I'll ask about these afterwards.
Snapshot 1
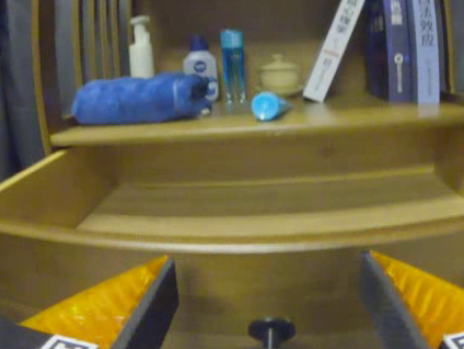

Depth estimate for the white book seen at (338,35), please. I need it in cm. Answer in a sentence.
The photo places the white book seen at (338,35) at a depth of 48.7 centimetres.
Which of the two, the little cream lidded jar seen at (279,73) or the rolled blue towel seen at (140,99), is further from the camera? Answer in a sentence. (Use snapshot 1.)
When the little cream lidded jar seen at (279,73) and the rolled blue towel seen at (140,99) are compared by camera distance, the farther is the little cream lidded jar.
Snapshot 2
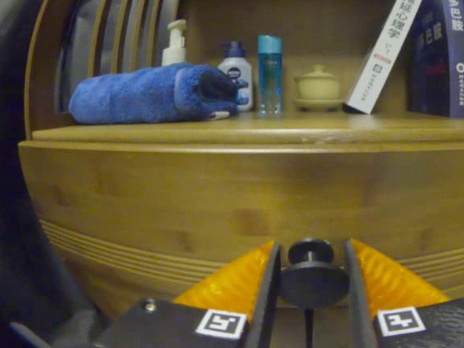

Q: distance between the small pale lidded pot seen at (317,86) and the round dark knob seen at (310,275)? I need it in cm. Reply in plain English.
Straight-line distance, the small pale lidded pot seen at (317,86) to the round dark knob seen at (310,275): 32.7 centimetres.
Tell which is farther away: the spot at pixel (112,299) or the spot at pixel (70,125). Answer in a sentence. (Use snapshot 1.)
Between the spot at pixel (70,125) and the spot at pixel (112,299), the one that lies farther from the camera is the spot at pixel (70,125).
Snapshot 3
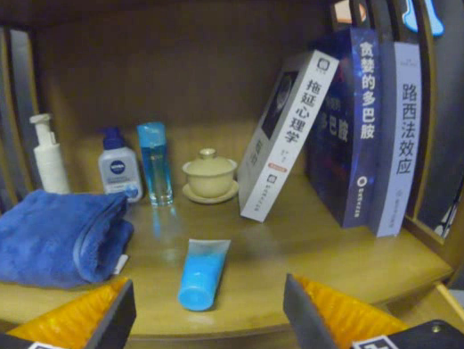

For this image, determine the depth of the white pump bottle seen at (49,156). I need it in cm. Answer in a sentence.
The distance between the lens and the white pump bottle seen at (49,156) is 36.9 centimetres.
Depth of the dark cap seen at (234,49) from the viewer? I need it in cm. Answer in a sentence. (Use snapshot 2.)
The estimated depth of the dark cap seen at (234,49) from the camera is 40.6 centimetres.
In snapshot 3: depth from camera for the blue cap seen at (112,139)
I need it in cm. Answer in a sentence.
Along the camera's viewing axis, the blue cap seen at (112,139) is 40.8 centimetres out.
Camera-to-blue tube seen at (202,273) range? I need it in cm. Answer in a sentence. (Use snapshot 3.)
The blue tube seen at (202,273) sits 23.9 centimetres from the camera.
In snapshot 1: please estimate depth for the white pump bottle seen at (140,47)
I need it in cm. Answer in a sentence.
Looking through the camera, the white pump bottle seen at (140,47) is about 58.1 centimetres away.
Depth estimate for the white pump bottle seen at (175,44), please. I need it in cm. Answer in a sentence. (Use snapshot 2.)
The distance between the lens and the white pump bottle seen at (175,44) is 39.9 centimetres.
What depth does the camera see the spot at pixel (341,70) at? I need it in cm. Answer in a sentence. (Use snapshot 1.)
Measured from the camera, the spot at pixel (341,70) is 66.2 centimetres away.
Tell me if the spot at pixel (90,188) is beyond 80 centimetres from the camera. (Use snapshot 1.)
no
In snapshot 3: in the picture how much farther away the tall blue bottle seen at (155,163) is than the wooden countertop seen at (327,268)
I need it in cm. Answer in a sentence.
The tall blue bottle seen at (155,163) is farther from the camera than the wooden countertop seen at (327,268) by 13.3 centimetres.
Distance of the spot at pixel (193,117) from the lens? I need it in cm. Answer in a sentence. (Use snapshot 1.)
Measured from the camera, the spot at pixel (193,117) is 45.9 centimetres away.
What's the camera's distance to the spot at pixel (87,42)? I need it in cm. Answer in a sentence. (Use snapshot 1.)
Relative to the camera, the spot at pixel (87,42) sits at a depth of 48.9 centimetres.
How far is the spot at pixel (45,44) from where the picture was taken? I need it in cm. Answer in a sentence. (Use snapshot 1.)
Measured from the camera, the spot at pixel (45,44) is 36.2 centimetres away.
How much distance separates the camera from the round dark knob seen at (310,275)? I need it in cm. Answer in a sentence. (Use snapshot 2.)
The depth at the round dark knob seen at (310,275) is 12.2 centimetres.
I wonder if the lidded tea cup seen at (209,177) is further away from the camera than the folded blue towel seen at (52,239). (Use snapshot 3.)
yes
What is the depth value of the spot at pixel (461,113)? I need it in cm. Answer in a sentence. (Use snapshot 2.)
From the lens, the spot at pixel (461,113) is about 22.1 centimetres away.
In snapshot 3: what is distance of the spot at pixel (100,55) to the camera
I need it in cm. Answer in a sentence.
The spot at pixel (100,55) lies at roughly 41.7 centimetres from the camera.
